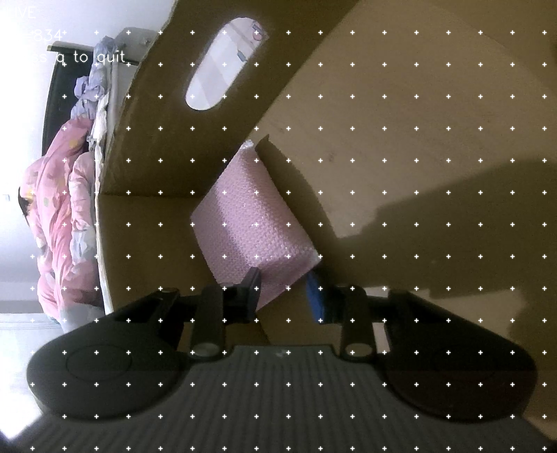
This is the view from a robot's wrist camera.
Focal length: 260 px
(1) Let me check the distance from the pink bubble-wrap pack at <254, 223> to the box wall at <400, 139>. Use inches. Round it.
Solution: 3 inches
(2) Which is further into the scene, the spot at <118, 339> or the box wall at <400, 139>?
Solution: the box wall at <400, 139>
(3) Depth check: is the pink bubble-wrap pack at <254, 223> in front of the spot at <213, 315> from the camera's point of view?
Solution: no
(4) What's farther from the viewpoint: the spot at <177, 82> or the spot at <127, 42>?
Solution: the spot at <127, 42>
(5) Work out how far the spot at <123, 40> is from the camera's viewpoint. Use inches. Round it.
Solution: 44 inches
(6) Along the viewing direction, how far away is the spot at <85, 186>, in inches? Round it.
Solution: 29 inches
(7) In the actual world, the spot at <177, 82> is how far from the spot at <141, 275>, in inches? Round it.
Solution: 4 inches
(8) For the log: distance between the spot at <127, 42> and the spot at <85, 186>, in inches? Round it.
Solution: 43 inches
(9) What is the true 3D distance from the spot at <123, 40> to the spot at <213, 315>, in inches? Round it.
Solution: 71 inches
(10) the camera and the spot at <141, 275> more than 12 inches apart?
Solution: no
